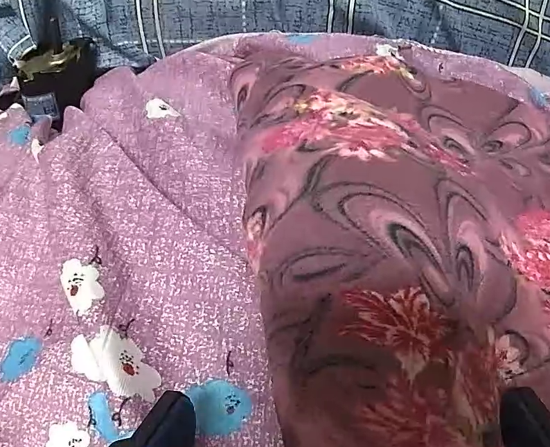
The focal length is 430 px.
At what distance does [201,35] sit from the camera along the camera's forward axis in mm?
420

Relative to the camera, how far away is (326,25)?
15.70 inches

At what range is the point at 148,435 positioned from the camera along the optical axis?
88mm

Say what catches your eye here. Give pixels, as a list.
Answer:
- mauve swirl-print garment [444,247]
- lilac flowered sheet [28,247]

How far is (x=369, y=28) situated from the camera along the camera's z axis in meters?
0.392

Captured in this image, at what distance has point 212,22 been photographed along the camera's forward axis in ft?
1.348
